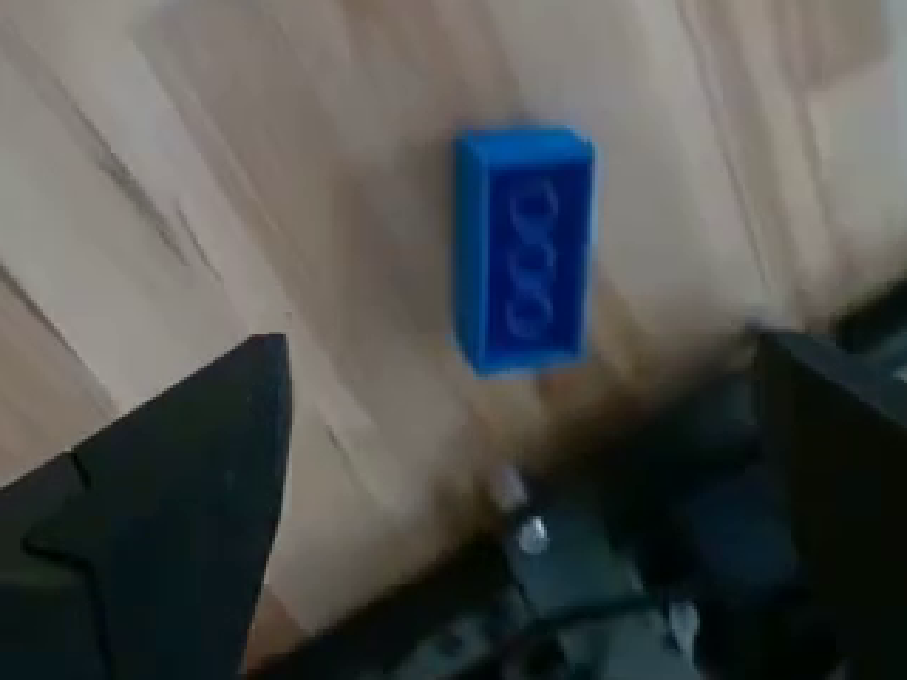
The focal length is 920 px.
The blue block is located 14 cm from the end effector's fingertips.
